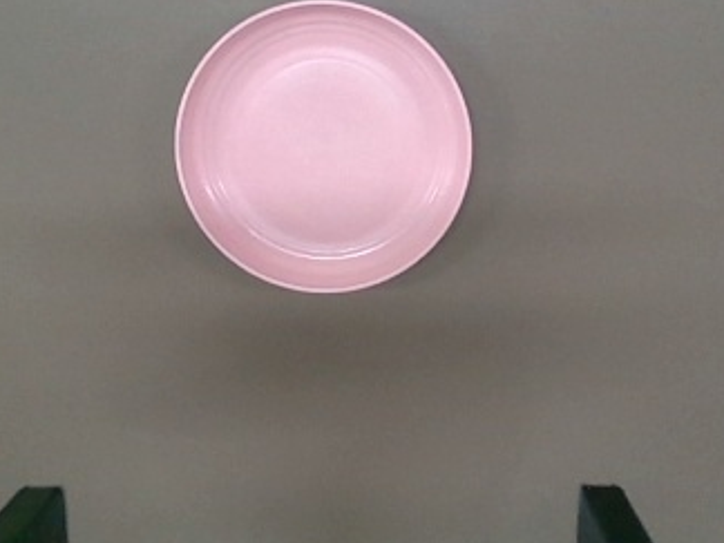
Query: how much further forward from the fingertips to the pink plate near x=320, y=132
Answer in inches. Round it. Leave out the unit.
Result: 17
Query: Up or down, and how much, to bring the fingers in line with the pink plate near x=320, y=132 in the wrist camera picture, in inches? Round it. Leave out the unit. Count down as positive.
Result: -2
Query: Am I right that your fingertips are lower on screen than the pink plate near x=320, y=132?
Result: yes
